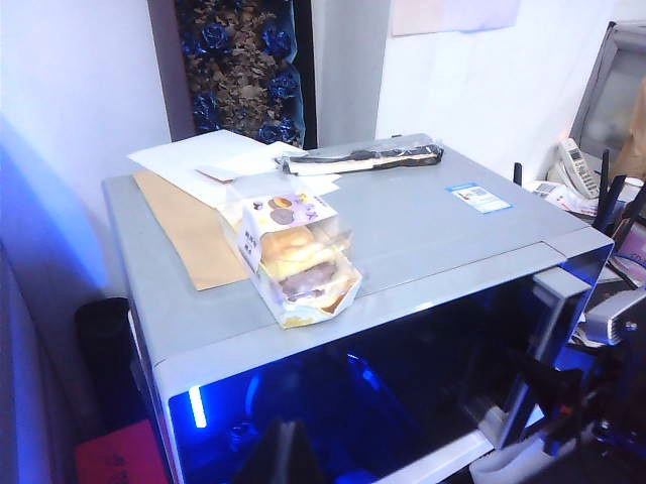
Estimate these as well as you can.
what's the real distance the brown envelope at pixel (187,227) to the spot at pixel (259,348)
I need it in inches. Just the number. 7
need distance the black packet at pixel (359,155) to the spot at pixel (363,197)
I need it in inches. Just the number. 4
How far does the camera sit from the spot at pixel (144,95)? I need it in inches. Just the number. 30
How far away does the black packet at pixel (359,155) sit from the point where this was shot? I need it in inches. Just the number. 23
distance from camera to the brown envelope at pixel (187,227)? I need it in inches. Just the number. 17
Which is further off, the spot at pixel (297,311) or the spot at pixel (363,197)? spot at pixel (363,197)
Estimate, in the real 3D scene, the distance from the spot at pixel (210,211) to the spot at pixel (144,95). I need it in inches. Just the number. 16
